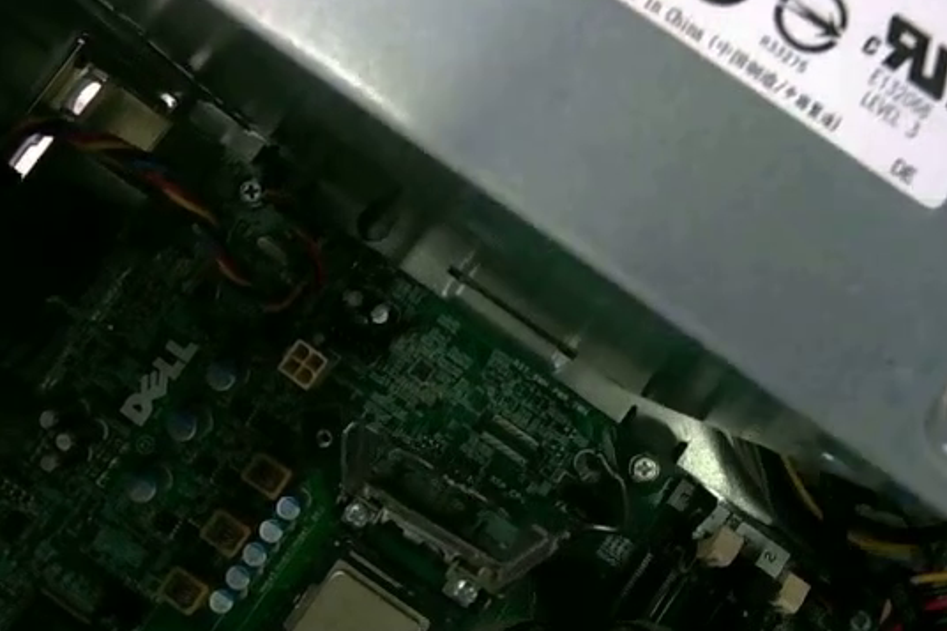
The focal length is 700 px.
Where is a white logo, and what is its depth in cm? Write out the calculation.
Pixel: (140, 402)
Endpoints: (128, 420), (182, 347)
Size in pixels = sqrt((182 - 128)**2 + (420 - 347)**2) = 91 px
Real size ~ 2.5 cm
Distance = focal length * real size / size in pixels = 700 * 2.5 / 91 = 19.2 cm
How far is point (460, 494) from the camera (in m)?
0.191
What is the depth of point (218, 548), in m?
0.181
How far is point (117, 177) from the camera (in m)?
0.165
